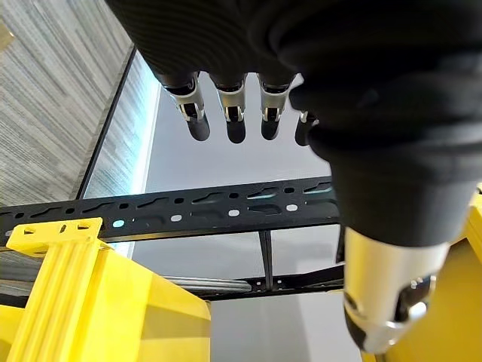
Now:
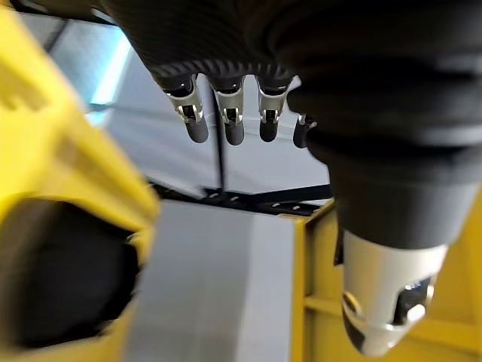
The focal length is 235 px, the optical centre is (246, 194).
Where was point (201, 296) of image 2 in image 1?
out of view
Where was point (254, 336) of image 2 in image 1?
out of view
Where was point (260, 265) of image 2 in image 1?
[316, 340]
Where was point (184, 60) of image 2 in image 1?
on the gripper
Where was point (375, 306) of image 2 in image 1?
on the gripper
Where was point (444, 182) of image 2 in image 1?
on the gripper
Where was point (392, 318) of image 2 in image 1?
on the gripper
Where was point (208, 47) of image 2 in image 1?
on the gripper
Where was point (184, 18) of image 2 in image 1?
on the gripper
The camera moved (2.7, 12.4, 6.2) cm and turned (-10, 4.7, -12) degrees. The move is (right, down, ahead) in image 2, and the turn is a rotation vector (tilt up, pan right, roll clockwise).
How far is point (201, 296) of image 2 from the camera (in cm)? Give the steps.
Same point in image 1: out of view, so can't triangulate
Estimated depth ≈ 75.9 cm
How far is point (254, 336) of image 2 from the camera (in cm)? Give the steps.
Same point in image 1: out of view, so can't triangulate
Estimated depth ≈ 74.3 cm
